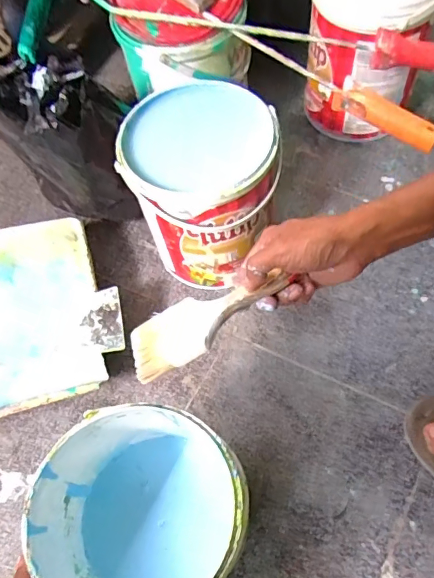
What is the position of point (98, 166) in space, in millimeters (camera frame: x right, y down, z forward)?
(-147, -147, 615)

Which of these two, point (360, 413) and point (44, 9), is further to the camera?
point (44, 9)

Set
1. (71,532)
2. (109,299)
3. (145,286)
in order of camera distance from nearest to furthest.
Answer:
(71,532), (109,299), (145,286)

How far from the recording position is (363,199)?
0.720m

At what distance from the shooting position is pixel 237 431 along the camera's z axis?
53.6 cm

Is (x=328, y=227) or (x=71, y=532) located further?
(x=71, y=532)

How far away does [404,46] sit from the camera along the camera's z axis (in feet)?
1.872

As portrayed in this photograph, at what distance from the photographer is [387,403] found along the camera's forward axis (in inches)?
20.95

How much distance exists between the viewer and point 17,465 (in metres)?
0.549

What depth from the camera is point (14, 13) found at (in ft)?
2.667

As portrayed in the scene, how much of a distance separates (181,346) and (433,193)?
0.811ft

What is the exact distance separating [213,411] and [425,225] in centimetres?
34.2

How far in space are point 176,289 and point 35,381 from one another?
9.20 inches

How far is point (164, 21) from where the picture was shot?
2.149 ft

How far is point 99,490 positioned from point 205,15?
0.605 metres

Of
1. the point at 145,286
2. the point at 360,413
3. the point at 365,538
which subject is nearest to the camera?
the point at 365,538

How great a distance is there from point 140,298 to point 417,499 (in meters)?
0.471

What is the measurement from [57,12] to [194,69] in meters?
0.366

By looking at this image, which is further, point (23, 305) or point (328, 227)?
point (23, 305)

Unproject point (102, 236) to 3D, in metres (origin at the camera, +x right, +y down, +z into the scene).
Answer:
(-0.175, -0.072, 0.724)

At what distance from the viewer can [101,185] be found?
0.638m

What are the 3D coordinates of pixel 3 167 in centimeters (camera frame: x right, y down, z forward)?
(-36.3, -19.4, 84.1)

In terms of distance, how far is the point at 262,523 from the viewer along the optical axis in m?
0.470
